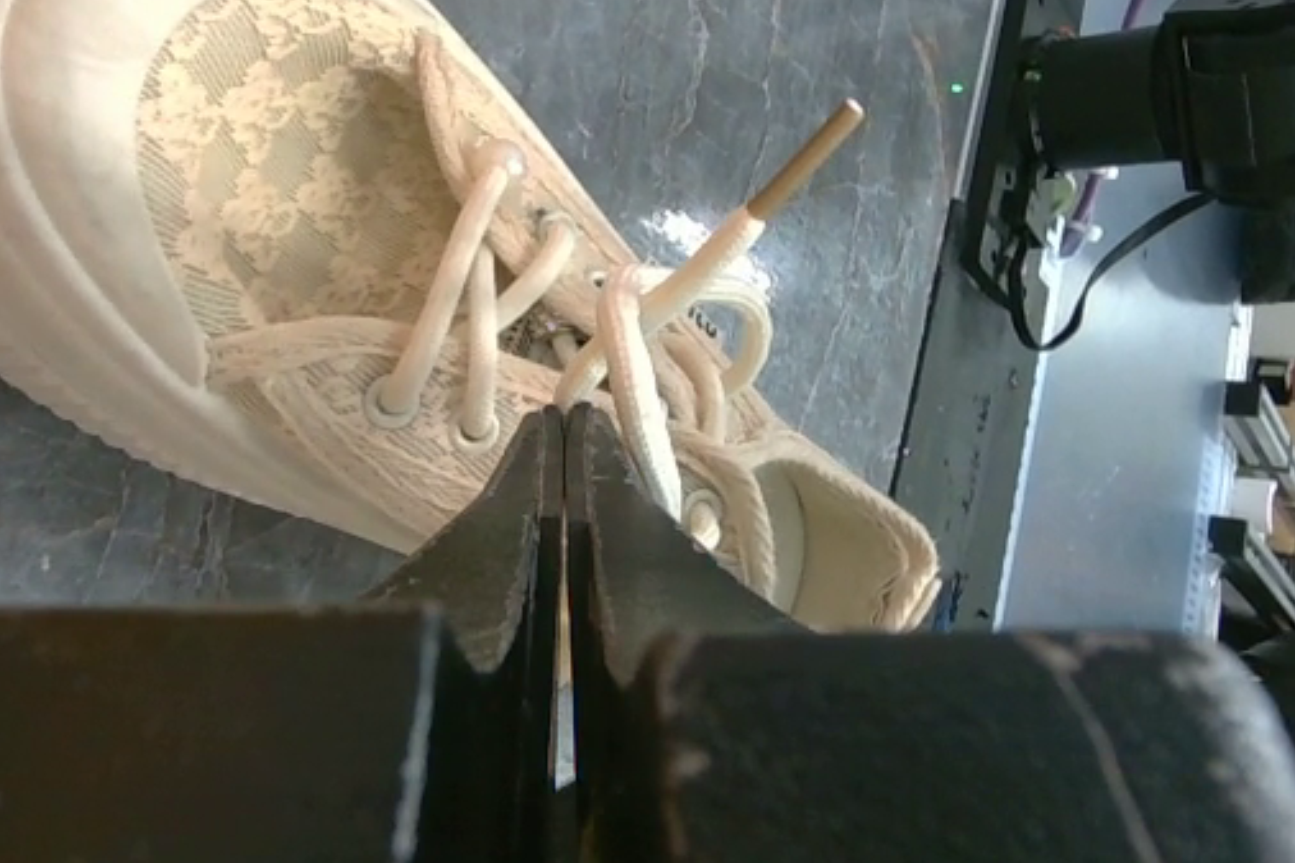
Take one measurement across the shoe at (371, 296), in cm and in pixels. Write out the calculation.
True size ≈ 8.9 cm
Endpoints: (235, 496), (508, 96)
Apparent size = √((508 - 235)² + (496 - 96)²) = 484 px
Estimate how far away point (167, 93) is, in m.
0.140
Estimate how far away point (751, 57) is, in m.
0.331
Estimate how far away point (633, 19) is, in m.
0.289
